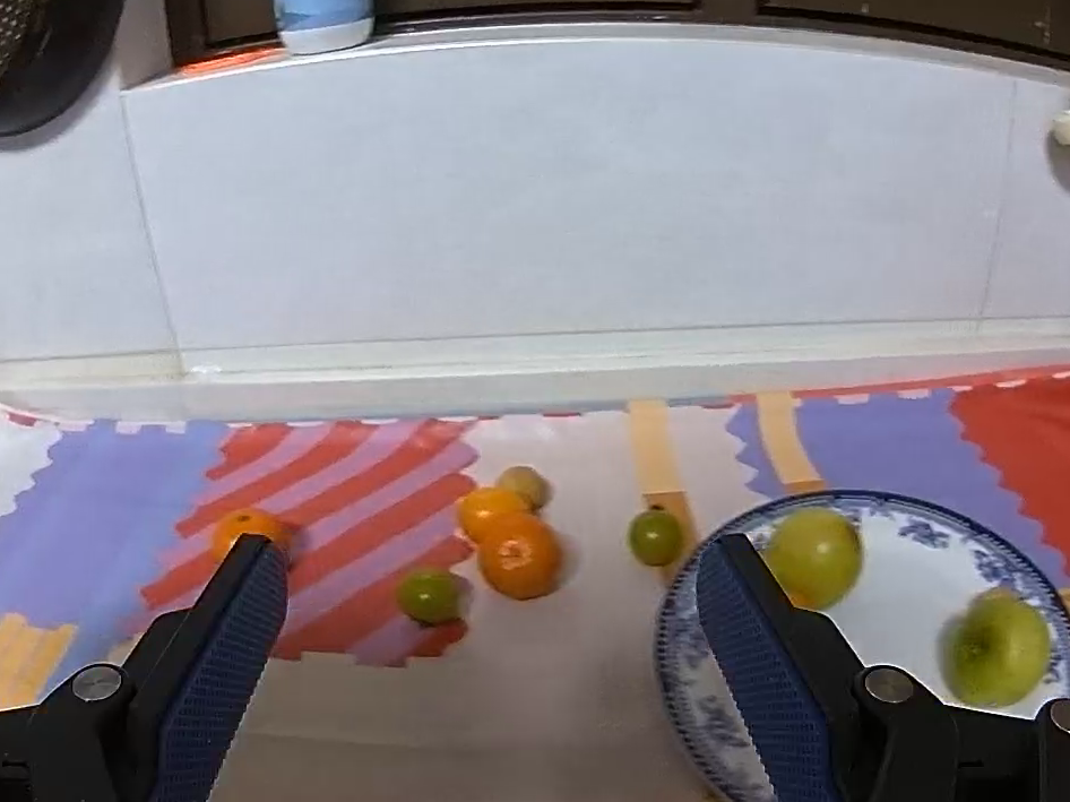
**Looking through the camera, which side of the round fruit at <516, 555> does the green fruit at <811, 555> not sit on, right or left?**
left

**Where, left or right, would the green fruit at <811, 555> be in a left-right mirrored copy of the picture?**
left

